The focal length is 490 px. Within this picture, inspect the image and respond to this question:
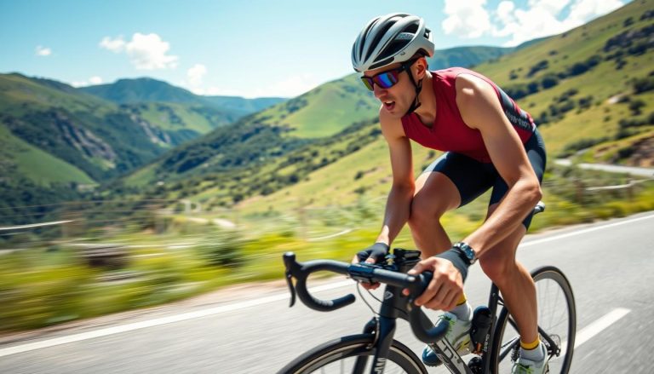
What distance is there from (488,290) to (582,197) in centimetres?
806

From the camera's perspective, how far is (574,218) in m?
9.60

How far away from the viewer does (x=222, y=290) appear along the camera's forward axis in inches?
185

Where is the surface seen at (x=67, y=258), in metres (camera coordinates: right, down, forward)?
(-2.54, 0.70, 4.77)

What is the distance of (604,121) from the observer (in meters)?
76.6

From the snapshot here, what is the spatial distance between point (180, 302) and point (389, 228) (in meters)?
2.80

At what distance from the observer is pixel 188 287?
4527mm

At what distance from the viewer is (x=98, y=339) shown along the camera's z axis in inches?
129

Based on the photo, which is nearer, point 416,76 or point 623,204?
point 416,76

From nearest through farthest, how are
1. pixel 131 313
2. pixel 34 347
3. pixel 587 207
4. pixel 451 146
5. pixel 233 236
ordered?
pixel 451 146, pixel 34 347, pixel 131 313, pixel 233 236, pixel 587 207

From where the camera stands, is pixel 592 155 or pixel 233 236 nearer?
pixel 233 236

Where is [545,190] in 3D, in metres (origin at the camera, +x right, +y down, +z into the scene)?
(5.72, 0.09, 12.73)

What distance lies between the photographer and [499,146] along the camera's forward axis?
1937mm

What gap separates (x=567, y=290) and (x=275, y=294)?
254 centimetres

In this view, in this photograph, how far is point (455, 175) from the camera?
2.50 meters

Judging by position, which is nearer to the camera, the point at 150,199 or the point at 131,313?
the point at 131,313

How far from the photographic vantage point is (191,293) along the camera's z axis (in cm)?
444

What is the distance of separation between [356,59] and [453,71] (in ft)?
1.63

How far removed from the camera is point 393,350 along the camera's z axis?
1718 millimetres

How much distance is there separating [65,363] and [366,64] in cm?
248

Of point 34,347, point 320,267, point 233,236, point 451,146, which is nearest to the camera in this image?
point 320,267

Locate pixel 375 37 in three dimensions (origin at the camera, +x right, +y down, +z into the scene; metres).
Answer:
(0.20, -0.60, 1.95)

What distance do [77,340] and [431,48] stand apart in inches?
115
